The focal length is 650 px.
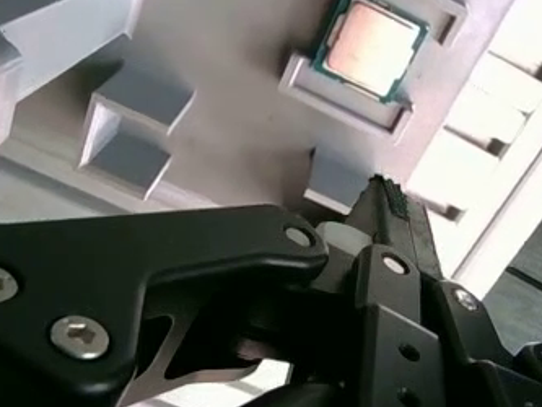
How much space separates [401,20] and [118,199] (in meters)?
0.17

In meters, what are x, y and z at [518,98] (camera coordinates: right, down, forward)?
(0.114, -0.048, 0.291)

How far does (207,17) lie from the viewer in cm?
28.8

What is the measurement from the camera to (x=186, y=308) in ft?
0.33

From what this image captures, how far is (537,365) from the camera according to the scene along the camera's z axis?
11.1 cm

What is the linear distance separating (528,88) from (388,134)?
0.07 meters

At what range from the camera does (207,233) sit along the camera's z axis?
0.11 m

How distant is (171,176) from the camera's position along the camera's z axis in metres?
0.33

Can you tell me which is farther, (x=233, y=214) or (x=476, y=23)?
(x=476, y=23)

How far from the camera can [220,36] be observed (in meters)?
0.29

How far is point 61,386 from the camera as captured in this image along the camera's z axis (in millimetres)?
70

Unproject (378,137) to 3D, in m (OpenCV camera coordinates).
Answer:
(0.050, -0.031, 0.302)

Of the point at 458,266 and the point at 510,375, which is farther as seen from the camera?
the point at 458,266

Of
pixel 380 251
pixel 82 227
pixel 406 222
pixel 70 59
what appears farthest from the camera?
pixel 70 59

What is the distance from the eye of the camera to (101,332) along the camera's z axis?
0.08 m

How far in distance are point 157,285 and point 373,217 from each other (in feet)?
0.25

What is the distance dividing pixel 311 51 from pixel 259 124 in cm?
4.2

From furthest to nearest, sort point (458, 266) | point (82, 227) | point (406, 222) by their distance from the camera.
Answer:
point (458, 266) → point (406, 222) → point (82, 227)

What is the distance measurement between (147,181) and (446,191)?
14.3 cm

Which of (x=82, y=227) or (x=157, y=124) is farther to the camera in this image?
(x=157, y=124)

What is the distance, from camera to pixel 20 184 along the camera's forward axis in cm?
34.8

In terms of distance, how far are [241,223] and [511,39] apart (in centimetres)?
21.3

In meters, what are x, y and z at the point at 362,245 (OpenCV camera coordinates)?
(0.020, 0.009, 0.138)
